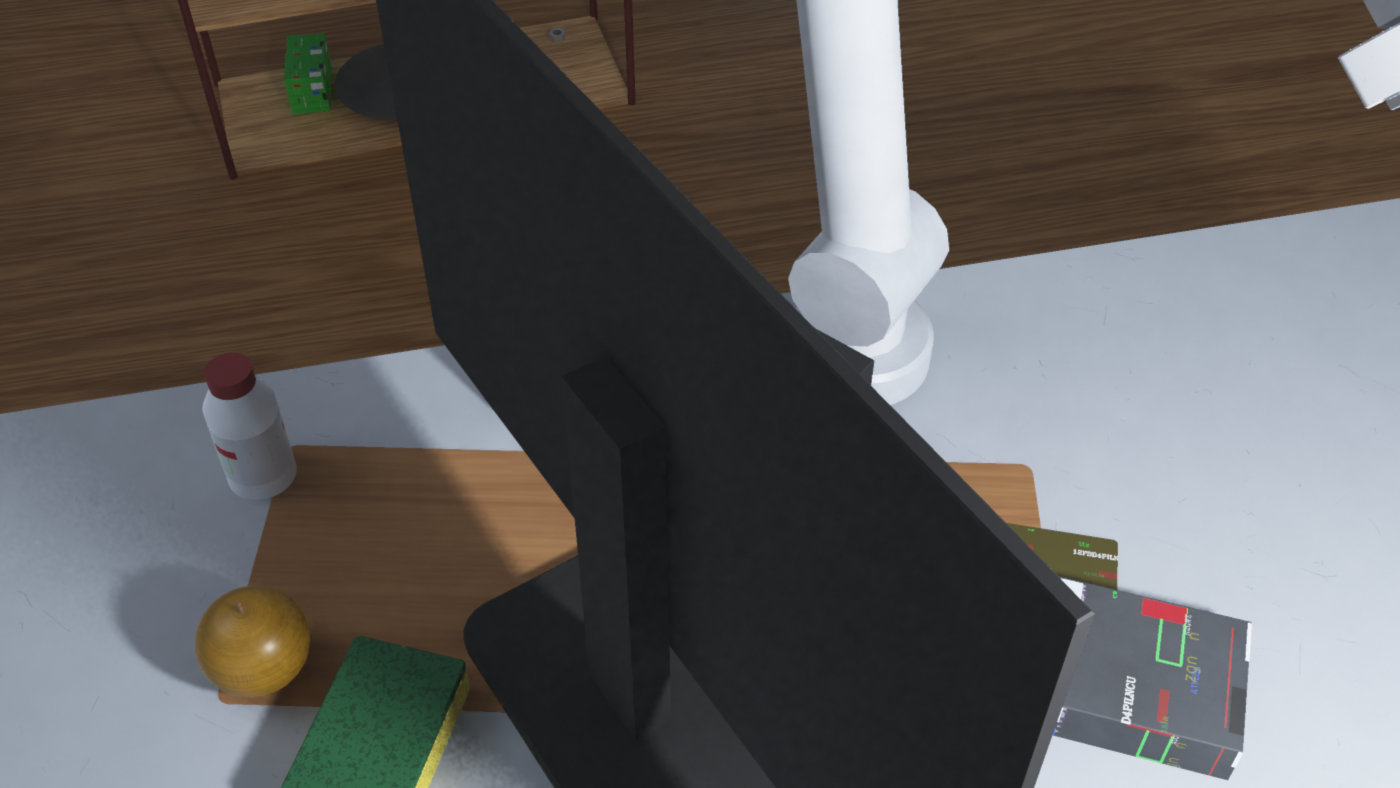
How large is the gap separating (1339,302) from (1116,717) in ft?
1.503

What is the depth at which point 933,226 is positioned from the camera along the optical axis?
1.048m

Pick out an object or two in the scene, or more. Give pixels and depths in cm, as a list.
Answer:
- monitor [702, 473]: 70.4 cm

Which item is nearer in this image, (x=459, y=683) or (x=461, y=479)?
(x=459, y=683)

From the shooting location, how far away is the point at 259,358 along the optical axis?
7.277 ft

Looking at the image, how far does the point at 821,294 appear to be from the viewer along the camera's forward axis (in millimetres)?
1041

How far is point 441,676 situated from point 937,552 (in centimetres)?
46.0

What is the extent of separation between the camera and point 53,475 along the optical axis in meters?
1.054

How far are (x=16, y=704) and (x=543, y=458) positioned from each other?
35.8 cm

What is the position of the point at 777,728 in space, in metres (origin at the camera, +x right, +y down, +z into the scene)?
(0.039, 0.167, 0.761)

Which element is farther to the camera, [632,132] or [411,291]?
[632,132]

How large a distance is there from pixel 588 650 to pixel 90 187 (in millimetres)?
1874

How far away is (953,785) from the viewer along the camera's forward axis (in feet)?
1.993

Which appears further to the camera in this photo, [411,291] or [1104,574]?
[411,291]

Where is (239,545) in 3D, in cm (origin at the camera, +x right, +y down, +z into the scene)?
(-30.7, 10.1, 101.5)

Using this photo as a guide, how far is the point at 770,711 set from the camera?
2.493 feet

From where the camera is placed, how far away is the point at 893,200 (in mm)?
994

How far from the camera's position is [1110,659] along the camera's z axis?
917 mm
